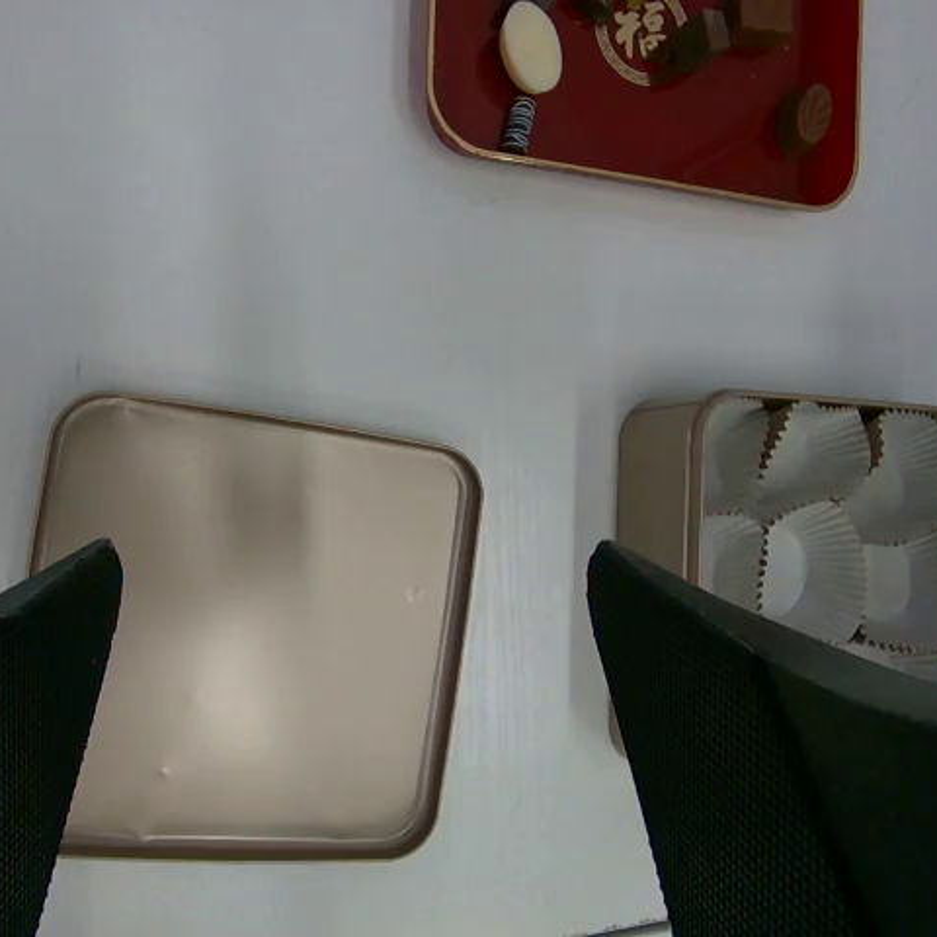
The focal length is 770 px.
1. Assuming the smooth tan lid stays put, should the red tray at column 701, row 131 be carried down or up in the picture to reach it? Format: JSON
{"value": "down"}
2. Can you tell me which way the gripper should slide sideways to avoid the red tray at column 701, row 131? Format: JSON
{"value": "left"}
3. In terms of horizontal position, is the gripper to the right of the smooth tan lid? Format: JSON
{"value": true}
4. Is advancing the gripper 70 centimetres too little to take its fingertips up to the red tray at column 701, row 131? Format: JSON
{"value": false}
